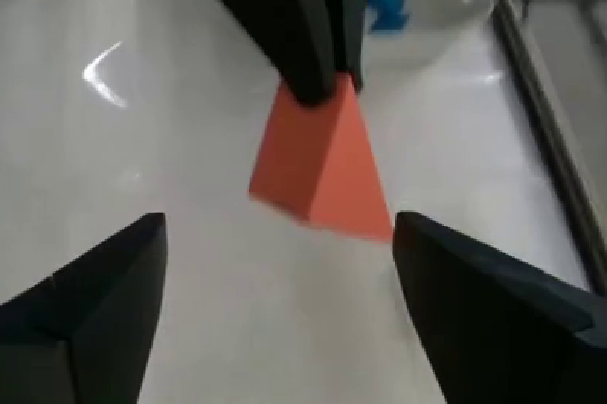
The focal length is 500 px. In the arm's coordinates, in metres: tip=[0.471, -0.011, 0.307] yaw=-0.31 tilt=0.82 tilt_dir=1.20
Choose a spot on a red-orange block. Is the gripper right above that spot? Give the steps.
Red-orange block: at (314, 176)
Where the gripper would land: (230, 354)
Error right in the picture ~ 0.009 m
Error up in the picture ~ 0.022 m
Picture right, in the arm's axes = (cos(yaw), sin(yaw)) = (cos(-0.31), sin(-0.31)) = (0.952, -0.305)
Picture up, in the arm's axes = (-sin(yaw), cos(yaw)) = (0.305, 0.952)
Move = error right * picture right + error up * picture up = 0.009 * (0.952, -0.305) + 0.022 * (0.305, 0.952) = (0.015, 0.018) m
New position = tip + move = (0.471, -0.011) + (0.015, 0.018) = (0.486, 0.007) m
Length of the move = sqrt(0.015**2 + 0.018**2) = 0.023 m
Lined up (within 0.02 m)? 0.023 >= 0.02, so no
